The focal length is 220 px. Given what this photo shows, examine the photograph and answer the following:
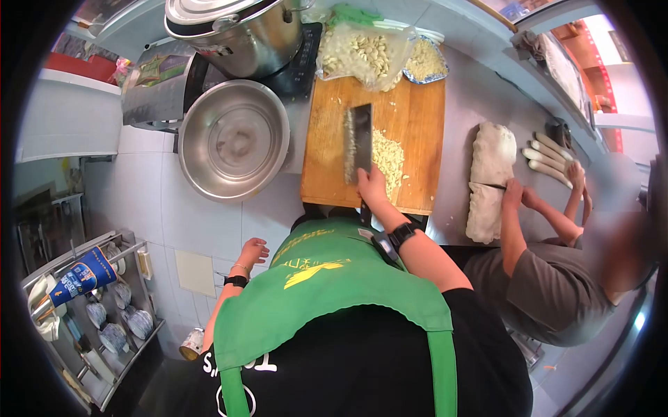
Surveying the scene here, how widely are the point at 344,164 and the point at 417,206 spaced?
0.881 ft

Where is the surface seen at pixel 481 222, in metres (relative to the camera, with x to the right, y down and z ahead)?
(0.520, 0.048, 0.657)

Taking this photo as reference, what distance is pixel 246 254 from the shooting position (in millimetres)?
562

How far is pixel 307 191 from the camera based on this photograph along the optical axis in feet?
2.042

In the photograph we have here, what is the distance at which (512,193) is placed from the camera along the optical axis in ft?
1.950

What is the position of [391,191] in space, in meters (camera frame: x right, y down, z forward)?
(0.160, -0.052, 0.641)

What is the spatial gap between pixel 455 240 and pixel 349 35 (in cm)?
82.0

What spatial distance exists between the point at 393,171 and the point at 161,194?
5.616 ft

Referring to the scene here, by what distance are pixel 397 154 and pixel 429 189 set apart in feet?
0.521

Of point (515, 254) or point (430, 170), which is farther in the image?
point (430, 170)

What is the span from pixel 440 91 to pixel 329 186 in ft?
1.638

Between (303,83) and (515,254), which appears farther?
(303,83)

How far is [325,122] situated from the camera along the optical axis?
585 millimetres

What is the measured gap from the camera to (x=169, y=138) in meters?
1.200

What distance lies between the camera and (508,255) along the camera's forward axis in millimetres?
447

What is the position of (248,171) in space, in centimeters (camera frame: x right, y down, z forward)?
(-27.4, -11.5, 60.4)

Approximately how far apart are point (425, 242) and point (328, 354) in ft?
1.072

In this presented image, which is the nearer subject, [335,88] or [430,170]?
[335,88]

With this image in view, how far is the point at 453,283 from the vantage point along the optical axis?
1.105ft

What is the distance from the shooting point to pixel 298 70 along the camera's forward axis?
20.55 inches

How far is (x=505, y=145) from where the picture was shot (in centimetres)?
61.1
